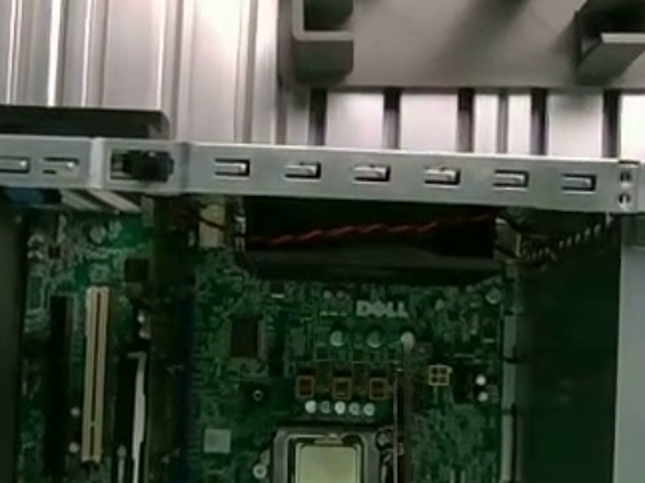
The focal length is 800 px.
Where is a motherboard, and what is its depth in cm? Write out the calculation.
Position in the image: (212, 440)
Edge pixels: (20, 451), (499, 462)
Apparent span = √((499 - 20)² + (462 - 451)²) = 479 px
Physical span ≈ 24.2 cm
Depth = focal length · physical span / apparent span = 800 · 24.2 / 479 = 40.4 cm
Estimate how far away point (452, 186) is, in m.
0.250
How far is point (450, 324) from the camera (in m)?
0.407
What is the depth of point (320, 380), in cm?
40.3
